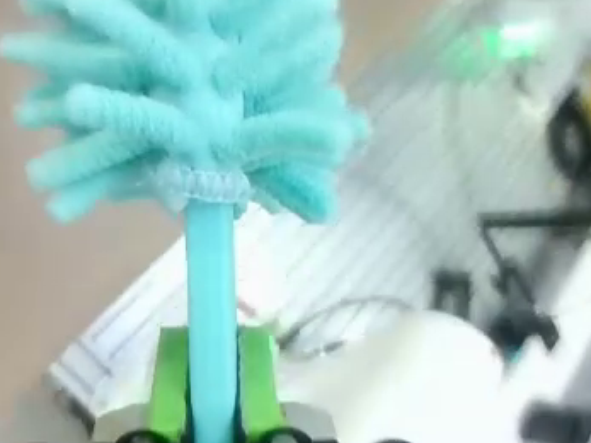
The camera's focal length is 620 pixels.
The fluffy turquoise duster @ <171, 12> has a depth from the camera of 10.8 cm.
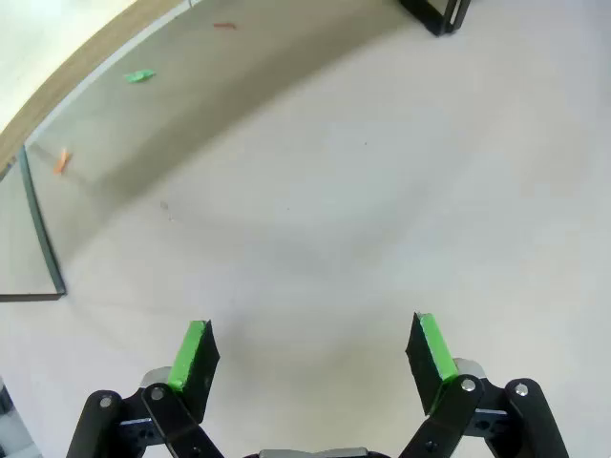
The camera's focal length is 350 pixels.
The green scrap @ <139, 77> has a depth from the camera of 26.7 cm.
